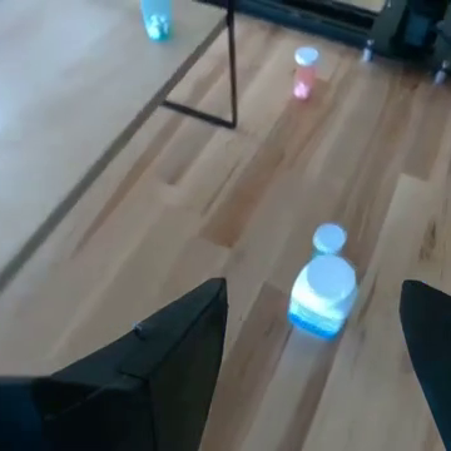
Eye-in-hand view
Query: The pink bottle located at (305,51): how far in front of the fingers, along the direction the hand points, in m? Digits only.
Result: 0.434
